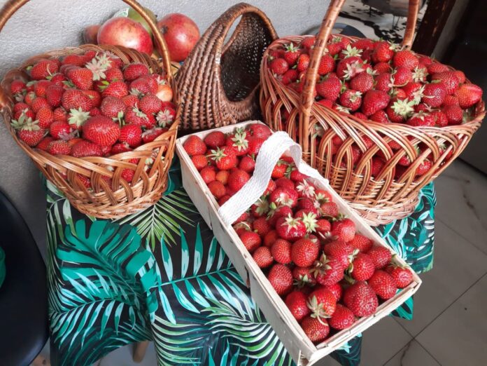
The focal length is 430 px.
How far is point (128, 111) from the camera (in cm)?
58.8
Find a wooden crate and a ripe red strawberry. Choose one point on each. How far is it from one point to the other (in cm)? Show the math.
Wooden crate: pixel (259, 279), depth ~ 50.8 cm
Ripe red strawberry: pixel (101, 130), depth ~ 54.7 cm
Difference across the image ~ 26.9 cm
Depth difference = 54.7 - 50.8 = 3.9 cm
Straight-line distance = sqrt(difference across the image**2 + depth difference**2) = sqrt(26.9**2 + 3.9**2) = 27.2 cm
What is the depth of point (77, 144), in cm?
55.0
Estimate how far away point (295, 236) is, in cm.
53.5
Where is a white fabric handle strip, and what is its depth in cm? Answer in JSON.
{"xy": [264, 174], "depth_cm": 53.7}
